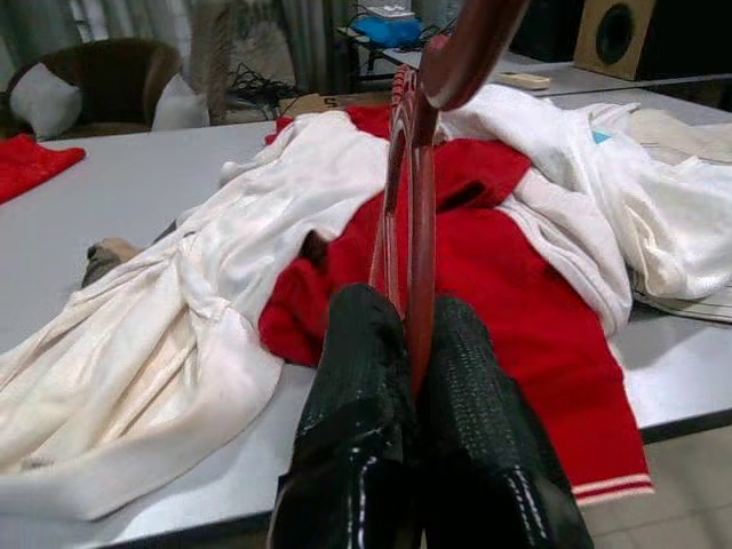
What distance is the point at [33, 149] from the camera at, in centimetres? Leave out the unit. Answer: 66.3
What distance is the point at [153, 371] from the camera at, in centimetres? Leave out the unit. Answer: 27.3
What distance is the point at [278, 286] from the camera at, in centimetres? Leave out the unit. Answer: 28.3
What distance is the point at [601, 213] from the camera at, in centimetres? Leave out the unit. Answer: 32.3
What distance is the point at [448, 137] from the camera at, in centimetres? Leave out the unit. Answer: 48.7
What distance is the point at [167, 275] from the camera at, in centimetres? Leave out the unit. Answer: 32.7
